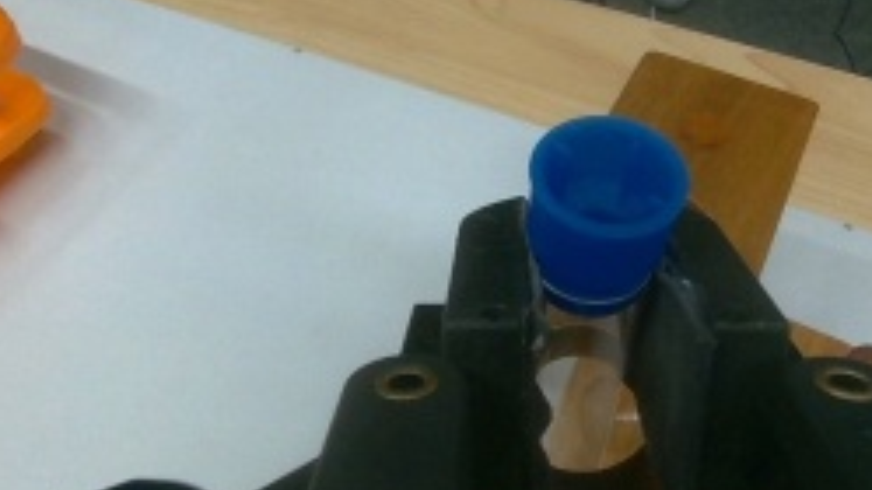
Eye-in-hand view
Need depth of the blue cap from the camera. A rough figure will do.
about 3 inches
